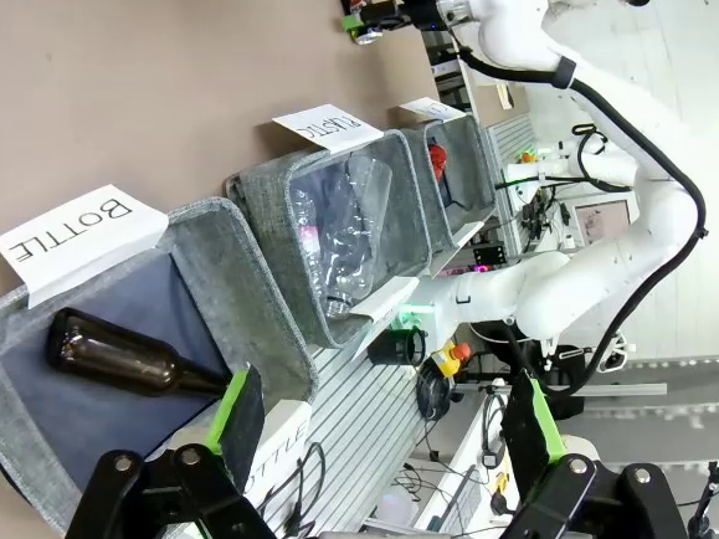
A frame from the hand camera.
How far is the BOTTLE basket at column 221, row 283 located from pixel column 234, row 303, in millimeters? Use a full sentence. Measured in 3D, the distance from the BOTTLE basket at column 221, row 283 to pixel column 234, row 303 is 25 millimeters.
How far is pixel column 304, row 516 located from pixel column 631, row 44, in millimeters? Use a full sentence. Measured in 3D, the distance from pixel column 304, row 516 to pixel column 631, row 44 is 3593 millimeters.
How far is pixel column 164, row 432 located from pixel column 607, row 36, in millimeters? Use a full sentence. Measured in 3D, the distance from pixel column 164, row 432 to pixel column 607, row 36 is 3654 millimeters.
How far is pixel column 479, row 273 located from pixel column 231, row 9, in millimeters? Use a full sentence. Measured in 3D, the distance from pixel column 479, row 273 to pixel column 231, row 9 is 756 millimeters.
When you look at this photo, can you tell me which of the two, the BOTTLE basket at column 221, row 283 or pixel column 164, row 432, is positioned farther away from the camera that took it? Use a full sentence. Of the BOTTLE basket at column 221, row 283 and pixel column 164, row 432, the one farther from the camera is the BOTTLE basket at column 221, row 283.
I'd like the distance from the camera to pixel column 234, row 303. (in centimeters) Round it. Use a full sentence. From where the picture was taken, pixel column 234, row 303 is about 47 centimeters away.
